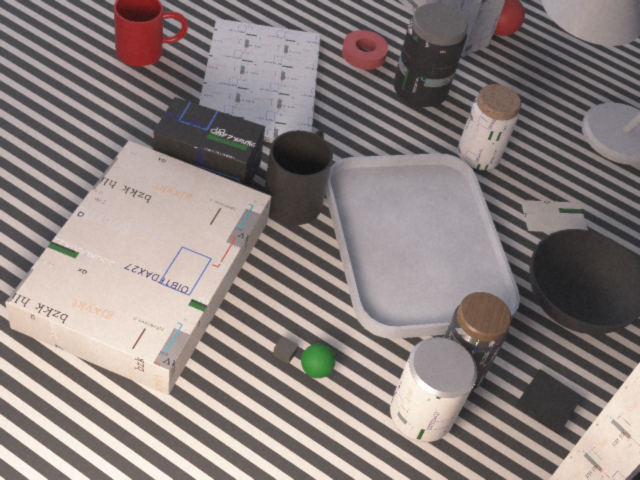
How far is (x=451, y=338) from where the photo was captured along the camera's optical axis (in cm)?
105.5

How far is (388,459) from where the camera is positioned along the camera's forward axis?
1.051 metres

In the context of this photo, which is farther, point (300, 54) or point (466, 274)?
point (300, 54)

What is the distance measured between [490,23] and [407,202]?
371 mm

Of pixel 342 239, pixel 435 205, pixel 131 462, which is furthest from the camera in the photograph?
pixel 435 205

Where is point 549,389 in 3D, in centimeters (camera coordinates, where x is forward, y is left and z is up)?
(112.4, -27.1, -17.6)

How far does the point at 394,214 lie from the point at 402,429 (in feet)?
1.051

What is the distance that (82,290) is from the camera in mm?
1067

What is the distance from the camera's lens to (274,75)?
139.5cm

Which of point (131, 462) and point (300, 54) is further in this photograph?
point (300, 54)

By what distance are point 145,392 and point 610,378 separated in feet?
1.825

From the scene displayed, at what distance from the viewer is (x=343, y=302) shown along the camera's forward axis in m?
1.173

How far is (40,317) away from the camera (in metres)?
1.040

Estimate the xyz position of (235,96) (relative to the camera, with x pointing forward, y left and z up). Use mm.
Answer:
(1356, 120, 204)

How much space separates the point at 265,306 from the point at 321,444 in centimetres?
19.0

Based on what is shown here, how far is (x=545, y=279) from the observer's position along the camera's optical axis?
1.227m

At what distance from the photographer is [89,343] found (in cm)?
104.1
